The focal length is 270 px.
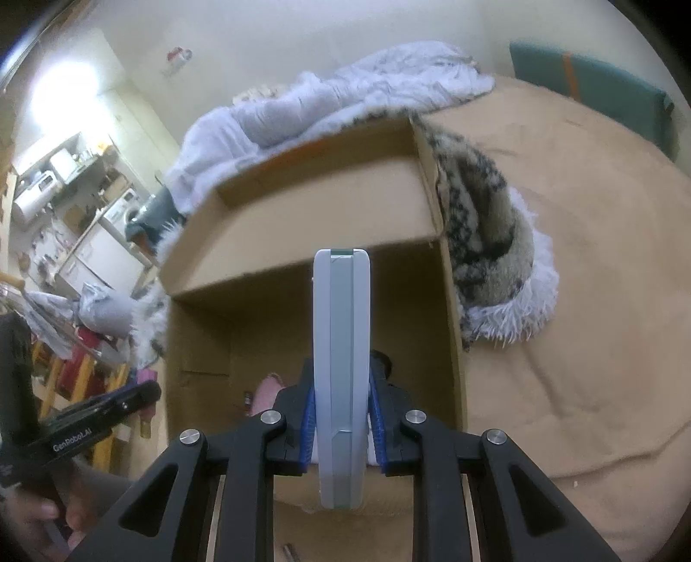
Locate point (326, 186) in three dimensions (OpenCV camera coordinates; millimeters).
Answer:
(-19, -126, 277)

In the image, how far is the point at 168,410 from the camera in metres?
0.221

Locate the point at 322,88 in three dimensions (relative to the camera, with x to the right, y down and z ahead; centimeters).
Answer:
(-7.3, -72.0, 69.1)

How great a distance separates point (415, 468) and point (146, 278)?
301.5cm

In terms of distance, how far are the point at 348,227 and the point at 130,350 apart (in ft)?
6.694

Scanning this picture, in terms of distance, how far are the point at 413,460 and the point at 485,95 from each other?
1.183m

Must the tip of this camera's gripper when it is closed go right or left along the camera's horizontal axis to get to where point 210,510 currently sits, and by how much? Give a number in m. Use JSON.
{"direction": "left", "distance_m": 0.040}

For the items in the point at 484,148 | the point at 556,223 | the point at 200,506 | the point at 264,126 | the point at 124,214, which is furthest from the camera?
the point at 124,214

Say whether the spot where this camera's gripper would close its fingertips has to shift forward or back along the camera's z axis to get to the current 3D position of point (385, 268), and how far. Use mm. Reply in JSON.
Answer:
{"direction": "forward", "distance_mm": 75}

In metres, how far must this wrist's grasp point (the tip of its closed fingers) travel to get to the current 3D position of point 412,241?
0.096

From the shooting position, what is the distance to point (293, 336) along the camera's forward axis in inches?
11.88

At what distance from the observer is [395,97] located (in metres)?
0.731

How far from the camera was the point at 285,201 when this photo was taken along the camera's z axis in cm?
29.1

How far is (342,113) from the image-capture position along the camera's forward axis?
72.4cm

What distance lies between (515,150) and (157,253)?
711 millimetres

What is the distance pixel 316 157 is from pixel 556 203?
374 mm

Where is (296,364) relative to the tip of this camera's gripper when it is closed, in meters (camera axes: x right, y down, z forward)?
(-0.055, 0.036, 0.163)

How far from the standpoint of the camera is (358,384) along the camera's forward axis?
9.4 centimetres

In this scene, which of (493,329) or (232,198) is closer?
(493,329)

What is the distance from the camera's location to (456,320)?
0.483 feet

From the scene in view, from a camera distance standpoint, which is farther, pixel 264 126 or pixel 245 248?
pixel 264 126

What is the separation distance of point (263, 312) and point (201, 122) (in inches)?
25.07

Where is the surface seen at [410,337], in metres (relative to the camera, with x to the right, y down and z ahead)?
(0.065, 0.037, 0.253)

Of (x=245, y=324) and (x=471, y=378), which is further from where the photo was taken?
(x=245, y=324)

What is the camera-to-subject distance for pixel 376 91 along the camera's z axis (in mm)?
770

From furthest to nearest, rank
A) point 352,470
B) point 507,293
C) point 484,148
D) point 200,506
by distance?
point 484,148
point 507,293
point 352,470
point 200,506

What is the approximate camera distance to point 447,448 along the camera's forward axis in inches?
2.45
